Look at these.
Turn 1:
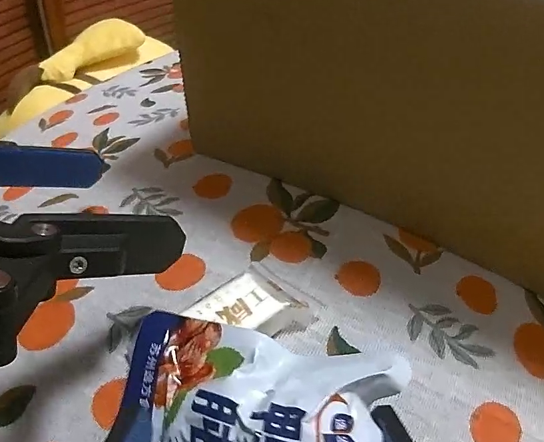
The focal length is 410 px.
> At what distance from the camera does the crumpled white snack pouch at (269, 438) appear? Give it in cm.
8.8
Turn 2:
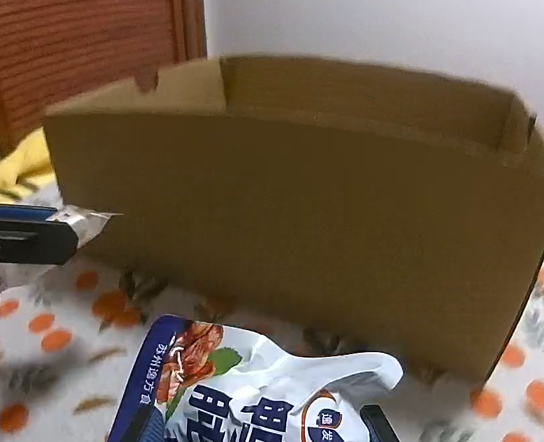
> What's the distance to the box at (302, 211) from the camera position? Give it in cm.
19.4
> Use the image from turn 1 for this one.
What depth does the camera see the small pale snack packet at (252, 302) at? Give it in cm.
13.6
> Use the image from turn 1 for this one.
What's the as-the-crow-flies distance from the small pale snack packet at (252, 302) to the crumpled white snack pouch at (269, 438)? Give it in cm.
5.4
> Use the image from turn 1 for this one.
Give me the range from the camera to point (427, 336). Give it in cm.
14.3
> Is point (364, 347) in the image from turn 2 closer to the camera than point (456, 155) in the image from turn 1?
no
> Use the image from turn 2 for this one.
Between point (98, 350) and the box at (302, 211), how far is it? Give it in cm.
14.3
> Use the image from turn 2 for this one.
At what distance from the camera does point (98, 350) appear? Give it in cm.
21.8
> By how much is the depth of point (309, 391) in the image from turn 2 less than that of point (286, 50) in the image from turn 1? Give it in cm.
6.6
